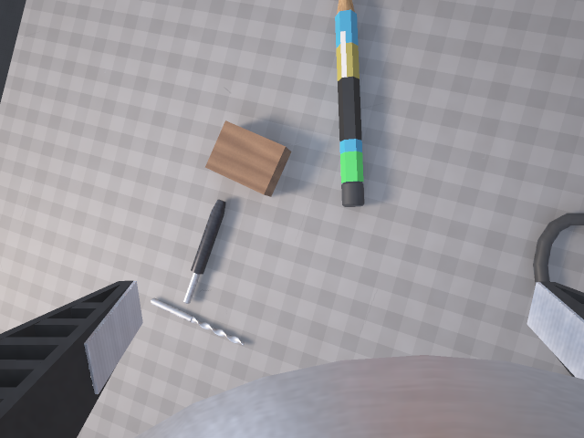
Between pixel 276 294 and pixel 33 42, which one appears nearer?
pixel 276 294

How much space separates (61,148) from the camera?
242 mm

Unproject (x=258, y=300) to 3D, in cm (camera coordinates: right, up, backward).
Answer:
(-1.8, -4.3, -21.3)

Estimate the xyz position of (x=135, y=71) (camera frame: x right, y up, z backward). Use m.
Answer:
(-0.091, 0.086, -0.233)

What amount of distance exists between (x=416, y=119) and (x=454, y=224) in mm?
54

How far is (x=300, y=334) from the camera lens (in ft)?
0.680

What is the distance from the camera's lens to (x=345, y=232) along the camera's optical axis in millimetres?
203

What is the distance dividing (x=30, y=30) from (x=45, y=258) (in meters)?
0.142

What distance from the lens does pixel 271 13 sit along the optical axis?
0.215m

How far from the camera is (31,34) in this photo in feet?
0.819

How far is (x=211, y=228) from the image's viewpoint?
0.696 feet

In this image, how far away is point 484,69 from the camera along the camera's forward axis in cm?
19.1

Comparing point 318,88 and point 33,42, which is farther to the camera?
point 33,42

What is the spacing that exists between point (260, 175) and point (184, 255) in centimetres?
6.5

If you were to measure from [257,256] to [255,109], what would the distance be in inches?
3.11

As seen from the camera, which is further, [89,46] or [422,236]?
[89,46]

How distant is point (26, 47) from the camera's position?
25.0cm
